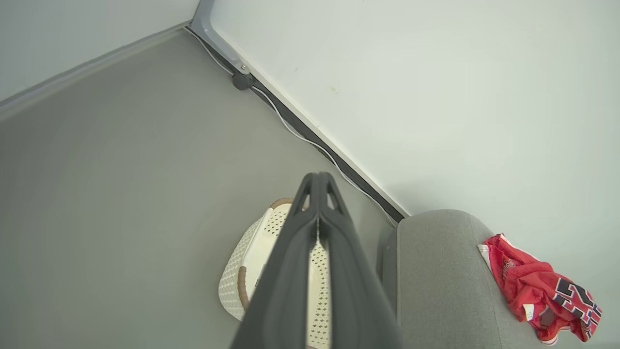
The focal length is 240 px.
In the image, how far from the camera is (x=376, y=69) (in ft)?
1.912

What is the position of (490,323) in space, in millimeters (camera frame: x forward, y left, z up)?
(426, -345, -295)

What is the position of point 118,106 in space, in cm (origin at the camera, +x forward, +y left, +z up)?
(42.6, 35.4, 11.3)

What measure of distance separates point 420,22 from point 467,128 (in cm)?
30.6

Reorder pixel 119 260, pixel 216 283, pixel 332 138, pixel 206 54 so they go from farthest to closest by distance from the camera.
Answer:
pixel 332 138 → pixel 206 54 → pixel 216 283 → pixel 119 260

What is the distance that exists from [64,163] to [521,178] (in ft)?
3.449

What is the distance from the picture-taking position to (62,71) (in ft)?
1.074

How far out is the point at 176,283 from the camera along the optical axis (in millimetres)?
376

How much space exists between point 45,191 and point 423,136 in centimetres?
79.8

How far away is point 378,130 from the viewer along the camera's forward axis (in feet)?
2.277

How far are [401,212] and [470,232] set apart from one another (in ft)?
0.990

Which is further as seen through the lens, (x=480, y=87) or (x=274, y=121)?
(x=274, y=121)

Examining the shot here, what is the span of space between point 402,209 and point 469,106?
0.425 m

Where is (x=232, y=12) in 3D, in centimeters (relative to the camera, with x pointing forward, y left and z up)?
(56.8, 18.7, 38.2)

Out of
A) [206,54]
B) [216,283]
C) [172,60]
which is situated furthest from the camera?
[206,54]

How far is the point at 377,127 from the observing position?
2.256 ft

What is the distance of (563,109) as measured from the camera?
1.723 ft

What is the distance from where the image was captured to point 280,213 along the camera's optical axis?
444mm

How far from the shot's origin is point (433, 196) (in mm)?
809

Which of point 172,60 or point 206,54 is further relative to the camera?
point 206,54

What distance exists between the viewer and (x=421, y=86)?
0.584m

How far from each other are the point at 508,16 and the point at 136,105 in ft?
2.490

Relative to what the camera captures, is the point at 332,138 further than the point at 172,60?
Yes
